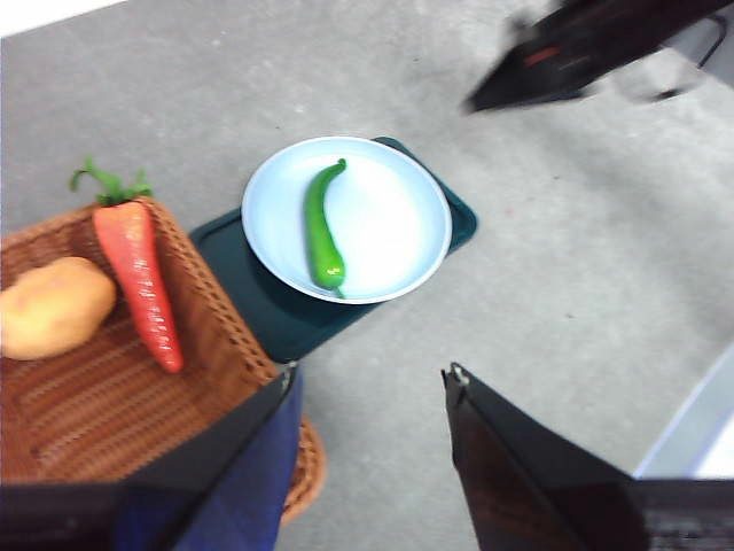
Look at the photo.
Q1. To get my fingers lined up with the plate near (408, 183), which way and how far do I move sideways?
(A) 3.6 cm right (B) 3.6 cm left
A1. A

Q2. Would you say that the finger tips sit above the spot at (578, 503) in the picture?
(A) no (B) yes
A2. B

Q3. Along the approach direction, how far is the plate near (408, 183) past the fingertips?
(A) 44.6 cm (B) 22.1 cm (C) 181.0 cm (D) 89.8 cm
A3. A

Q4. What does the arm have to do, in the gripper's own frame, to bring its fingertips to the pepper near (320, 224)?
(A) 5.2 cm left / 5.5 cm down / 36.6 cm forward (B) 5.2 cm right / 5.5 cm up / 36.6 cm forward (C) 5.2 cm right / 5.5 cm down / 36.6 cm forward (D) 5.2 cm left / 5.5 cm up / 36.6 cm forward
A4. A

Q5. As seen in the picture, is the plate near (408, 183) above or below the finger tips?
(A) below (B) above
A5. B

